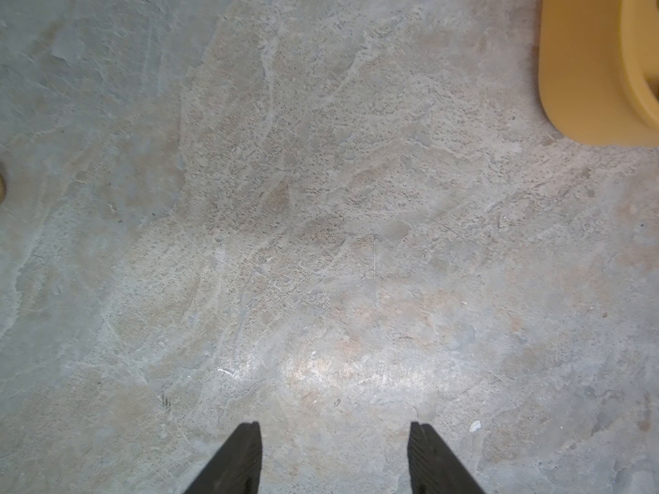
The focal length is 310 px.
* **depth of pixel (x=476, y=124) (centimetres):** 18.7
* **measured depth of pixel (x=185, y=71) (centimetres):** 17.2
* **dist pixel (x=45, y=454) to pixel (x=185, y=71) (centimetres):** 22.9
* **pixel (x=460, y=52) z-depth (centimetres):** 18.2
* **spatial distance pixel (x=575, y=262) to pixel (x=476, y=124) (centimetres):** 11.0
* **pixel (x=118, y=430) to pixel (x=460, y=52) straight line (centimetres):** 29.6
